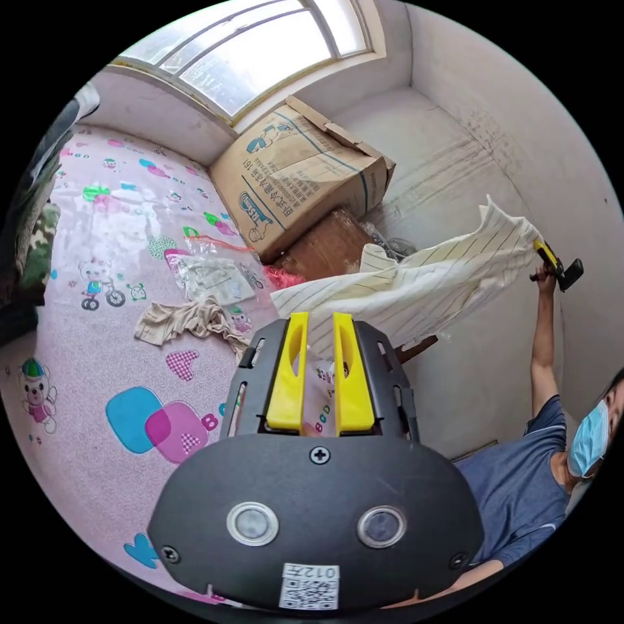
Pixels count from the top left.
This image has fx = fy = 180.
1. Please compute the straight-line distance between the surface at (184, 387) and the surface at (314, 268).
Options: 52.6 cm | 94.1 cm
94.1 cm
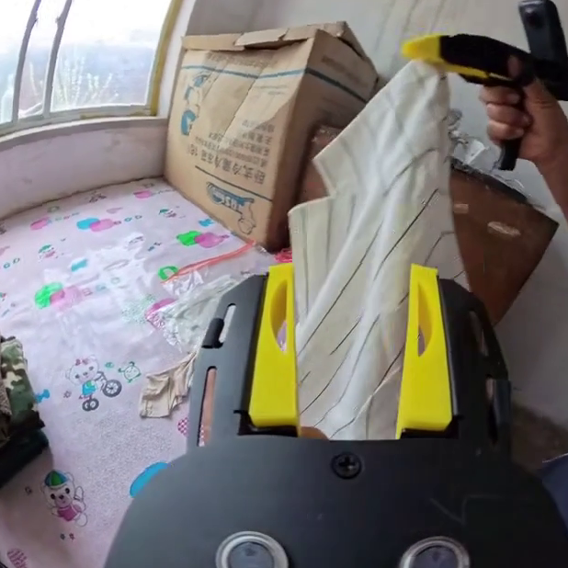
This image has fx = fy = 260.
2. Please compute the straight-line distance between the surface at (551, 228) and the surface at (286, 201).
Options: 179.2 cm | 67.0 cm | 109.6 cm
109.6 cm
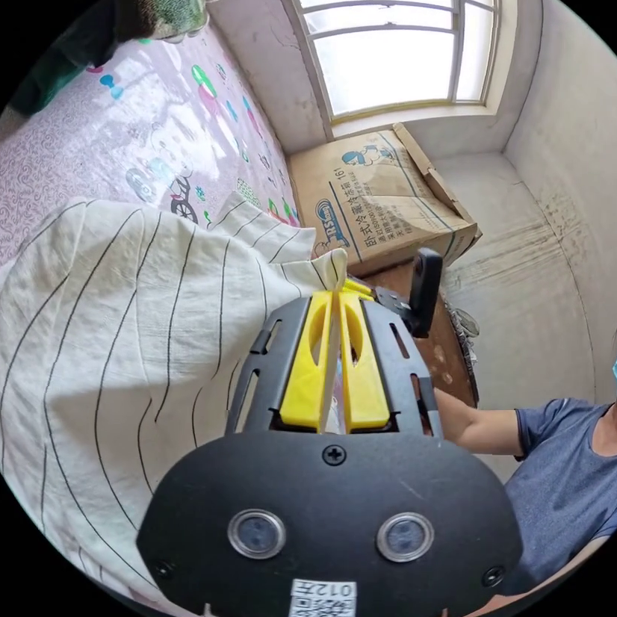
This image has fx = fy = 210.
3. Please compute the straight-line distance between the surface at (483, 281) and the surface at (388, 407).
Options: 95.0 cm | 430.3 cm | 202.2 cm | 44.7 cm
202.2 cm
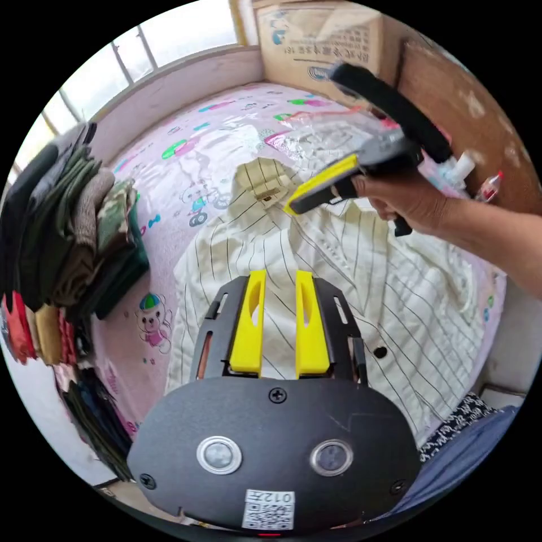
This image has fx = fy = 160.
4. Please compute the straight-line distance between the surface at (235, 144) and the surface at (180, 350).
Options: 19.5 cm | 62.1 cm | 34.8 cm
62.1 cm
